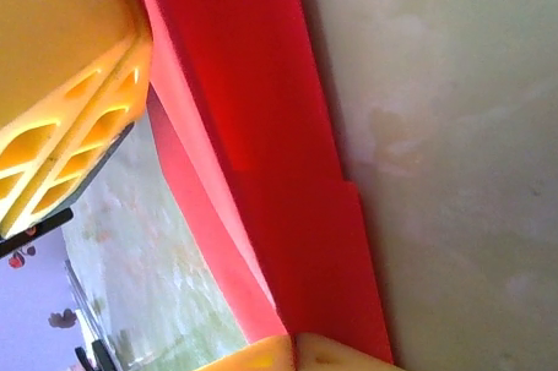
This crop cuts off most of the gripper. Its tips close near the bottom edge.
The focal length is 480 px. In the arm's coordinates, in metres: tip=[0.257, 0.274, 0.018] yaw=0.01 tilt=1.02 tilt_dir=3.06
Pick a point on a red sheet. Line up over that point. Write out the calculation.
Red sheet: pixel (237, 104)
Going straight down, the gripper lands at: (324, 342)
Error right in the picture ≈ -0.001 m
Error up in the picture ≈ 0.051 m
Picture right, in the arm's axes = (cos(yaw), sin(yaw)) = (cos(0.01), sin(0.01)) = (1.000, 0.010)
Picture up, in the arm's axes = (-sin(yaw), cos(yaw)) = (-0.010, 1.000)
Move = error right × picture right + error up × picture up = -0.001 × (1.000, 0.010) + 0.051 × (-0.010, 1.000) = (-0.002, 0.051) m
Goal = tip + move = (0.257, 0.274) + (-0.002, 0.051) = (0.255, 0.325) m
Distance to move = √((-0.002)² + 0.051²) = 0.051 m
Already lined up (within 0.02 m)? 0.051 ≥ 0.02, so no
